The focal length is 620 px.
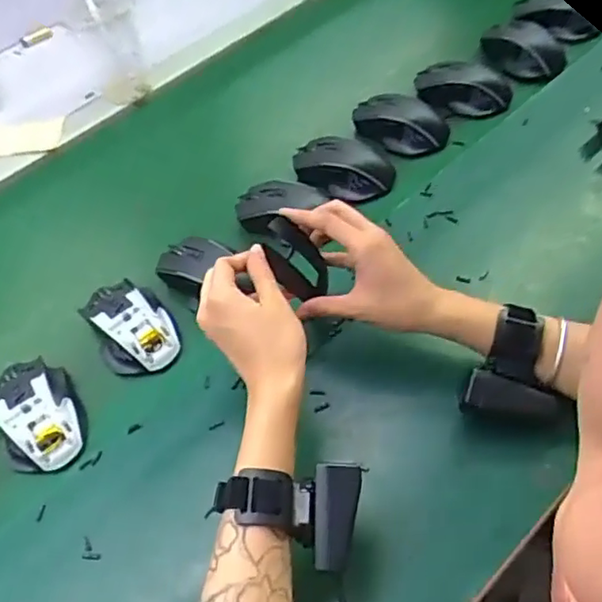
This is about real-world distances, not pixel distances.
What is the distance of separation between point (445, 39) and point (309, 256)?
833 millimetres

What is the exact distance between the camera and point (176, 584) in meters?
0.47

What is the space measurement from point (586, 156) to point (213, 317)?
48.4 cm

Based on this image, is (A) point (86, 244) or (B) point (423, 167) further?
(A) point (86, 244)

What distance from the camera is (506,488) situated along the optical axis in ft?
1.60

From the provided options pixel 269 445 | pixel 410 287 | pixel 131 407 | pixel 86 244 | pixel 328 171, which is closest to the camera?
pixel 269 445

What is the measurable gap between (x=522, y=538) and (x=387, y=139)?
45.4cm

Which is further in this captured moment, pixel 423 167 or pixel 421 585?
pixel 423 167

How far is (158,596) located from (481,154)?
56.7 centimetres

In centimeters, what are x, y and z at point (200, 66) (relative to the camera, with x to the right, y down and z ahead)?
(-15.3, -35.8, 95.1)

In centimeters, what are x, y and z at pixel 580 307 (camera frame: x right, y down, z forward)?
(25.8, 0.6, 57.4)

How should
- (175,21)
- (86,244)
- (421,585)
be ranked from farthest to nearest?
1. (175,21)
2. (86,244)
3. (421,585)

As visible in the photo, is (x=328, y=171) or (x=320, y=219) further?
(x=328, y=171)

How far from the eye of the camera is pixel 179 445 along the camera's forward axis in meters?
0.54

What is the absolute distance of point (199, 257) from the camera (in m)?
0.61

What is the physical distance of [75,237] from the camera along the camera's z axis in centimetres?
91.3

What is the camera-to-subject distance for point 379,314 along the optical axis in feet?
1.68

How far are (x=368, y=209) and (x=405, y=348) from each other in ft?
0.60

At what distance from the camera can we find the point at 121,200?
937mm

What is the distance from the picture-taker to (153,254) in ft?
3.33

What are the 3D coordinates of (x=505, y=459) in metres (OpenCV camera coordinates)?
(0.163, 0.126, 0.494)

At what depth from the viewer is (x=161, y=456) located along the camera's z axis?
53.8cm

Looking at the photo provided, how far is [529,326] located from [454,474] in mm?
133
